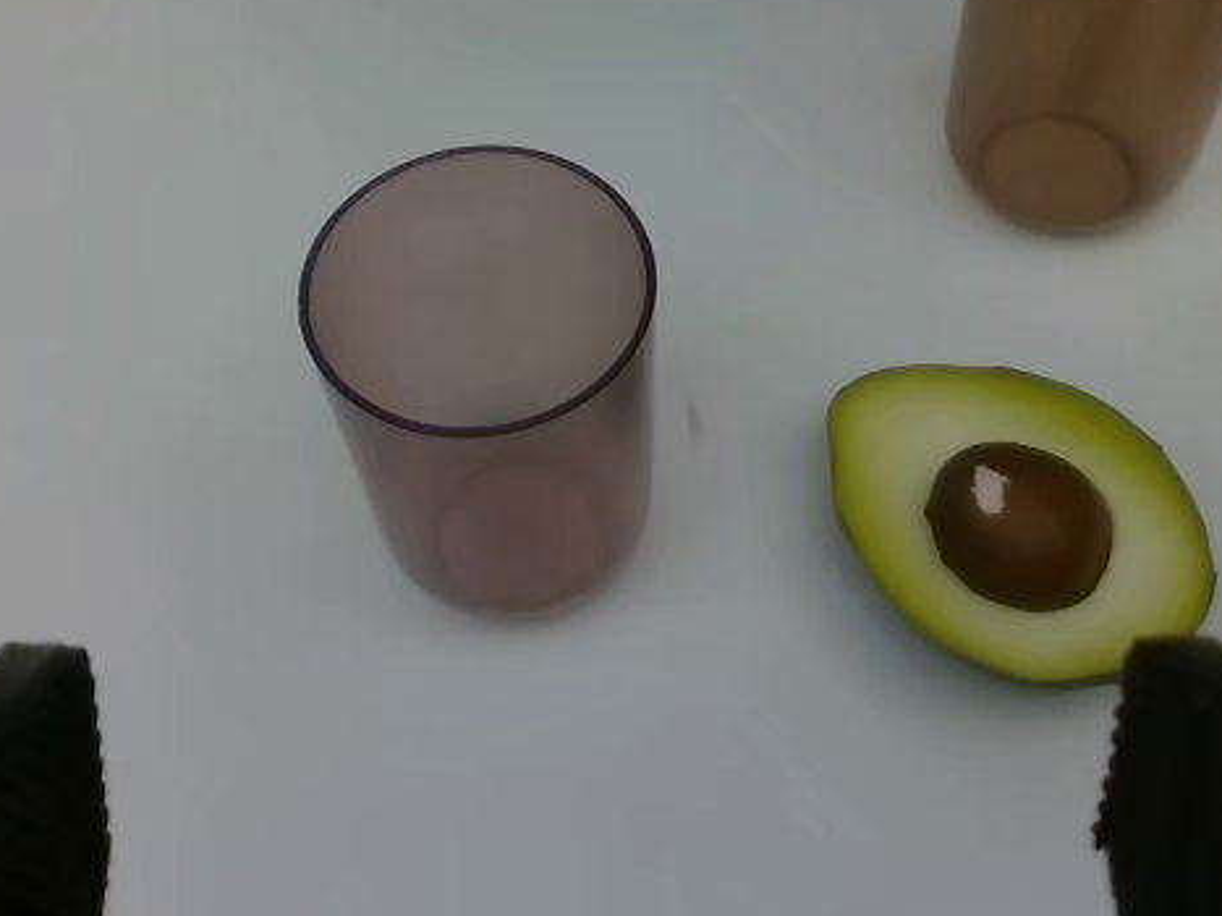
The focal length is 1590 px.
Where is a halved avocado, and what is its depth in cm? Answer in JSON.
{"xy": [1024, 516], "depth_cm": 34.0}
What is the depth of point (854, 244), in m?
0.44
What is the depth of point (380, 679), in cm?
37.7
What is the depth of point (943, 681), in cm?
36.8
